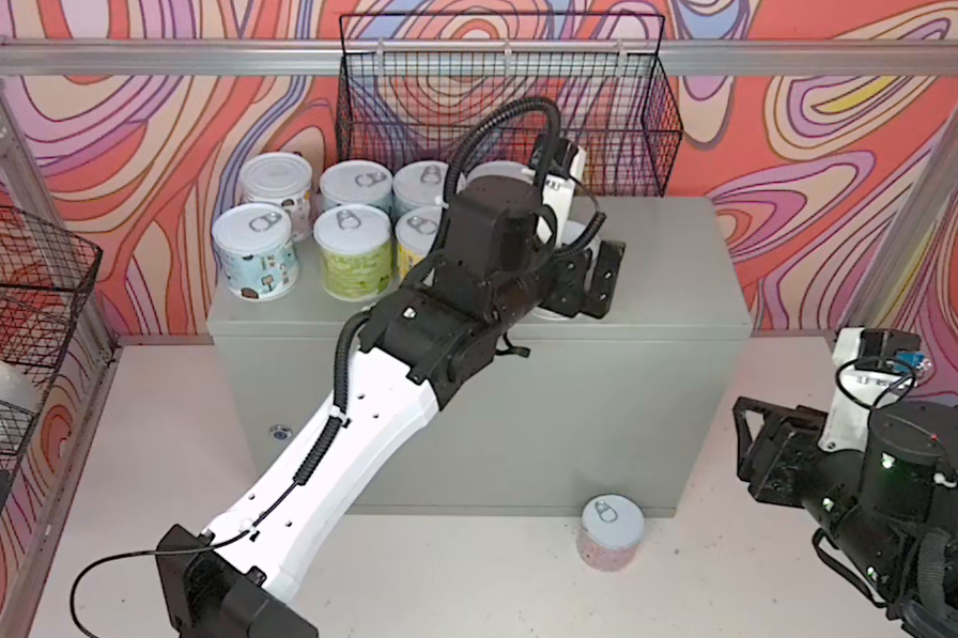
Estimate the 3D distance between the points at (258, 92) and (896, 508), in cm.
84.7
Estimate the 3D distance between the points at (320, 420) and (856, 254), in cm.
98.3
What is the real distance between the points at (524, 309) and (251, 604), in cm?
32.1
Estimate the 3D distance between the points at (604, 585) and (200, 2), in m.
0.83
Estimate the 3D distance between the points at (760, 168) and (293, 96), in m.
0.62
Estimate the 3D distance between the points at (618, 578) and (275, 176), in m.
0.62
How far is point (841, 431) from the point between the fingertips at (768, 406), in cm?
9.8
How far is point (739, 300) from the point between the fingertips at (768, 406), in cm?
15.9
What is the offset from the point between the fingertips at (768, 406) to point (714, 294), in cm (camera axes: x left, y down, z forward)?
0.4, -11.4, 12.0
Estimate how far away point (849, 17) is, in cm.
92.2
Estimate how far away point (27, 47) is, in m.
0.90
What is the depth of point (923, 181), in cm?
106.2
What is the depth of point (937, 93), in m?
0.98
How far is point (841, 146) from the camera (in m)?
1.04
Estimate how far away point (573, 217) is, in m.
0.66
